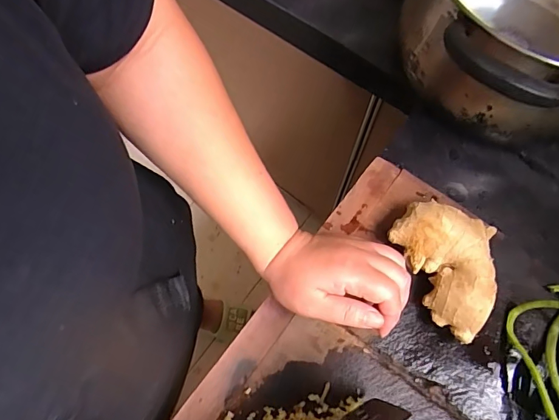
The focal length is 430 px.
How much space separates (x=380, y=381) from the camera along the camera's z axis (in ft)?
1.183

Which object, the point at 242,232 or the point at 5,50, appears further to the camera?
the point at 242,232

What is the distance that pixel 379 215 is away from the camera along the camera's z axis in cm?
40.6

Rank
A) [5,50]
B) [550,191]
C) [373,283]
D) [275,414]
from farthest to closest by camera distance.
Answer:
[550,191], [275,414], [373,283], [5,50]

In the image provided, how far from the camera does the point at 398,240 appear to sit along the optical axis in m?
0.370

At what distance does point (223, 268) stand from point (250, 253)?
92.7 centimetres

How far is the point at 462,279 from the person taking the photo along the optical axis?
1.149ft

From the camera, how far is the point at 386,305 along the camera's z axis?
0.316 m

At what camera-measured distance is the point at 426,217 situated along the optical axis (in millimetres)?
364

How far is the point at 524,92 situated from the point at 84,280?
305 mm

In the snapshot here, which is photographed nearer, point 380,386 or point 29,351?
point 29,351

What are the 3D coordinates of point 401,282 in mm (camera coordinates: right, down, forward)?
(93, 55, 329)

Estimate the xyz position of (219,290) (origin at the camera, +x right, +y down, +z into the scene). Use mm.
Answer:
(-172, 232, 1243)

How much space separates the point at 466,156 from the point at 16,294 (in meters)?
0.445

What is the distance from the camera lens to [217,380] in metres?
0.359

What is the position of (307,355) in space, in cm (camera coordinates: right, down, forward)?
(2.4, 12.4, 36.7)

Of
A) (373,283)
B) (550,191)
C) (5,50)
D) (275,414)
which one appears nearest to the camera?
(5,50)

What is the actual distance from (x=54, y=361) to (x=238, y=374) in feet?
0.702

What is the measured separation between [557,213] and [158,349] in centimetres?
41.0

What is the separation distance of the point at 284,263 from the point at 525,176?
0.296 m

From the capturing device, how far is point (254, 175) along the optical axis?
342mm

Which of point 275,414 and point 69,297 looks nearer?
point 69,297

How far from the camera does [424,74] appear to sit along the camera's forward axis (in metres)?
0.428
